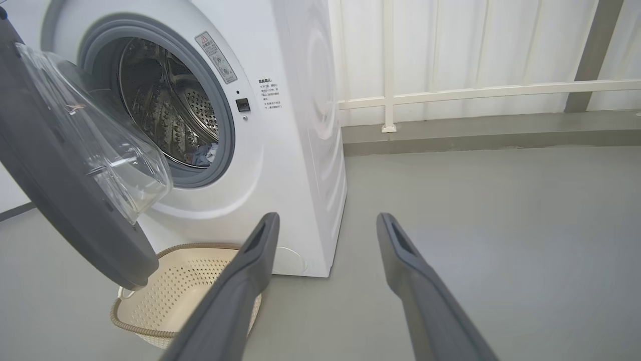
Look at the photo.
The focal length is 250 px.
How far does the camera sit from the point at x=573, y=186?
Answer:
roughly 28.4 in
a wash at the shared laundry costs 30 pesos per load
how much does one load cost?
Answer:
one load costs 30 pesos.
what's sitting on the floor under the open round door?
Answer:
a cream basket with small holes is on the floor under the door.
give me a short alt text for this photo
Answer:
open washing machine and laundry basket
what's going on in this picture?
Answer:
a gripper is pointed at a white front-loading washing machine with its door open, with a cream basket on the grey floor by a white railing.
